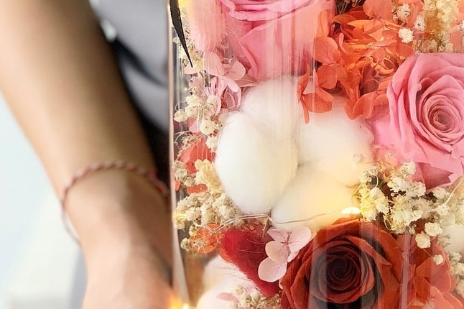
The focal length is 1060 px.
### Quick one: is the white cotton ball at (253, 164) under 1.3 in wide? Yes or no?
No

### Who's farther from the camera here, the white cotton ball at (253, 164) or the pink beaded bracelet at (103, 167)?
The pink beaded bracelet

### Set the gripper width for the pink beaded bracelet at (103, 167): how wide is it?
Approximately 2.5 in

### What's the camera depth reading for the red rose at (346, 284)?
Approximately 19.2 in

